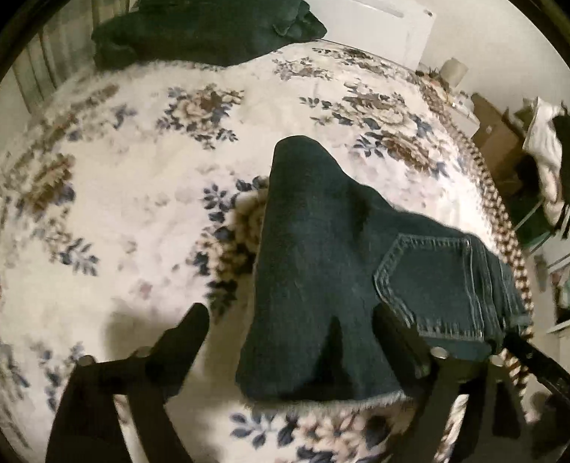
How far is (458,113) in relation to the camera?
84.5 centimetres

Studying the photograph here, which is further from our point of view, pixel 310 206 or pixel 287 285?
pixel 310 206

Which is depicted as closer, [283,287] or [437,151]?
[283,287]

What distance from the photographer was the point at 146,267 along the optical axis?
8.71 inches

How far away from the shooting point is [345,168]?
1.152 feet

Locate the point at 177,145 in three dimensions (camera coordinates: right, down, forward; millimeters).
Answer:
(-170, -138, 312)

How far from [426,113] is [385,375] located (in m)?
0.76

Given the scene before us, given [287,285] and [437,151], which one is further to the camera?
[437,151]

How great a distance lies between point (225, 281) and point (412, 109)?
0.69 meters

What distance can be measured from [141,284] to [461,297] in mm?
329

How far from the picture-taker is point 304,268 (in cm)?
14.1

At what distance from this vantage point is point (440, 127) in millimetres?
525

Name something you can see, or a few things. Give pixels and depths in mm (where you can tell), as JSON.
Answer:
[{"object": "floral bedspread", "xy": [131, 212], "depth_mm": 248}, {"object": "dark green garment", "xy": [205, 22]}, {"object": "bed stand cardboard boxes", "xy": [492, 130]}]

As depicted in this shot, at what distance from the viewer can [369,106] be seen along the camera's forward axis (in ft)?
1.58

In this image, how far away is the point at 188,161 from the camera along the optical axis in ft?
0.99

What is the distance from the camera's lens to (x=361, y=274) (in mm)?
157

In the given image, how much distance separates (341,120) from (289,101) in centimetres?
11.5

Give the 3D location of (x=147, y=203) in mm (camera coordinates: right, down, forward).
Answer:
(-181, -39, 258)
